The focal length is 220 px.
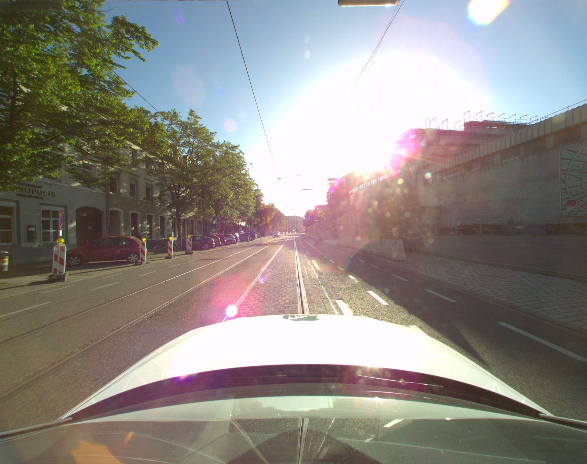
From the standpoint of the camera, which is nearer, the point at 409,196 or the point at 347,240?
the point at 347,240

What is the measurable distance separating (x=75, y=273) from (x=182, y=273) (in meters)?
5.03

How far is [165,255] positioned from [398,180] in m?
43.5

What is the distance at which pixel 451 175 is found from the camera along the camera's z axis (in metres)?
33.8

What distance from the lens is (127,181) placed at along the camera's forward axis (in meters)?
19.7

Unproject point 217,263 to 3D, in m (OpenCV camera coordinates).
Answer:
(-4.07, 1.62, 11.10)

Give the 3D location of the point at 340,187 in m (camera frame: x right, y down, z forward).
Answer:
(15.28, -15.06, 78.04)

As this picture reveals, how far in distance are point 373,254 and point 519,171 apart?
2513 cm

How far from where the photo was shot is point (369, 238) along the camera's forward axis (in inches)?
571

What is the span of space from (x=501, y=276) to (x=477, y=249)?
21.1 feet

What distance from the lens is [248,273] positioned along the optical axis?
26.4ft

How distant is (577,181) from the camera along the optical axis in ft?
66.3

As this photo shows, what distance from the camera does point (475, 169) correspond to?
29.9m

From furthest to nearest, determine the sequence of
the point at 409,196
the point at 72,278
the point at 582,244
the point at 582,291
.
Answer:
the point at 409,196, the point at 582,244, the point at 72,278, the point at 582,291

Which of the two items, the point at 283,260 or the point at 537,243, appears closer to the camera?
the point at 283,260

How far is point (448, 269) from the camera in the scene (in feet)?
25.1

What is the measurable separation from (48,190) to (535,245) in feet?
90.7

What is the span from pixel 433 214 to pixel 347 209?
35.5m

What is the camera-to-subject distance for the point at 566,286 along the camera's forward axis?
5.14m

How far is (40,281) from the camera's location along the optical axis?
8025 millimetres

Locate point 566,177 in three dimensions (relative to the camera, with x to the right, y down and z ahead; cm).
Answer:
(2561, -501, 2092)

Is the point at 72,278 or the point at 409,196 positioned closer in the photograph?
the point at 72,278

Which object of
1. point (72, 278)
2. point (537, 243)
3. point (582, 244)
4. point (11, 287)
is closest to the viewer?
point (11, 287)
